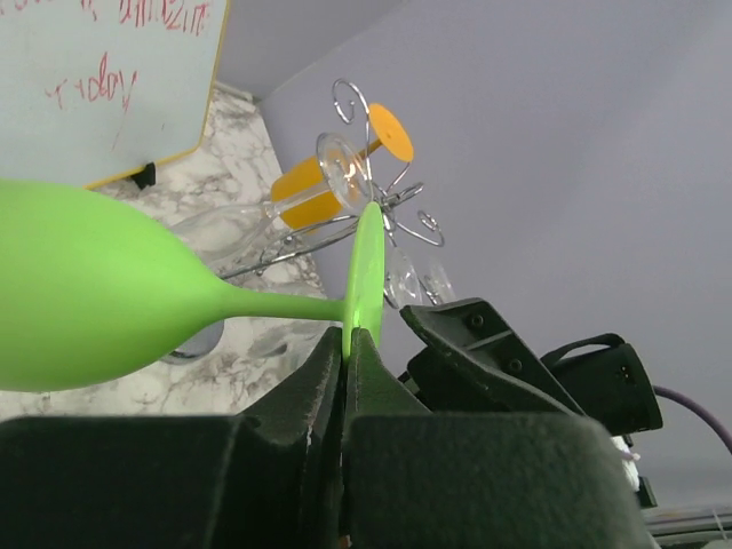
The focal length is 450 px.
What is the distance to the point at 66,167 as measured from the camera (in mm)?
467

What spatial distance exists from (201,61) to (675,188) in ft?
2.388

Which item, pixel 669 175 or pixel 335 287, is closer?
pixel 669 175

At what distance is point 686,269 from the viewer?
2.286 feet

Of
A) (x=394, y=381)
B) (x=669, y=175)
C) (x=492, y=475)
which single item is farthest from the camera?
(x=669, y=175)

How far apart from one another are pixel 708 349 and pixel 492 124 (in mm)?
511

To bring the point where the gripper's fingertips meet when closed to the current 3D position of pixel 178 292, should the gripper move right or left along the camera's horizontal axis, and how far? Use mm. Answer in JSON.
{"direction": "left", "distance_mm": 54}

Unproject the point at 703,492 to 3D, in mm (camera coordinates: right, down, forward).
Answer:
(543, 345, 721)

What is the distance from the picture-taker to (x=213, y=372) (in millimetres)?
608

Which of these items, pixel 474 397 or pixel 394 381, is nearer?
pixel 394 381

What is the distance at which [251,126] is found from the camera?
917 millimetres

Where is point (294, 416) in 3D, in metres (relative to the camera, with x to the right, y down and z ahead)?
(-0.013, 0.024, 0.077)

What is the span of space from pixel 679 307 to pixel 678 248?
93mm

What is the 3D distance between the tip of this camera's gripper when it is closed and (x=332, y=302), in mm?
15

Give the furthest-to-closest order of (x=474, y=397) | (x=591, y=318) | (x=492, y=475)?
(x=591, y=318) → (x=474, y=397) → (x=492, y=475)

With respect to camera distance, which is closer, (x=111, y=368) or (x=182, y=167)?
(x=111, y=368)

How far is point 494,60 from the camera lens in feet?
2.602

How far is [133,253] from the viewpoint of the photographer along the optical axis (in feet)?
0.455

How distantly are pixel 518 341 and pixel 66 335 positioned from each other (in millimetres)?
195

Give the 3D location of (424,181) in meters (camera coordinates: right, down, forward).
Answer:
(0.107, -0.192, 0.871)

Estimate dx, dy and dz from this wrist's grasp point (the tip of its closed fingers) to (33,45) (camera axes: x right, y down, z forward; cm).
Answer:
(-27.7, -21.7, 22.5)

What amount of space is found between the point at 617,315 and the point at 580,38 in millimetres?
462

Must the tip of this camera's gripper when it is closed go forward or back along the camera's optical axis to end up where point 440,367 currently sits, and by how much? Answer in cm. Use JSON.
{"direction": "forward", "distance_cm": 10.0}

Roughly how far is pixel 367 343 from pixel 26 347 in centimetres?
9.7

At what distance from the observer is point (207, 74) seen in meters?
0.631

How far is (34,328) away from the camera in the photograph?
12.6cm

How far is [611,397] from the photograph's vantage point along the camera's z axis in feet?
0.897
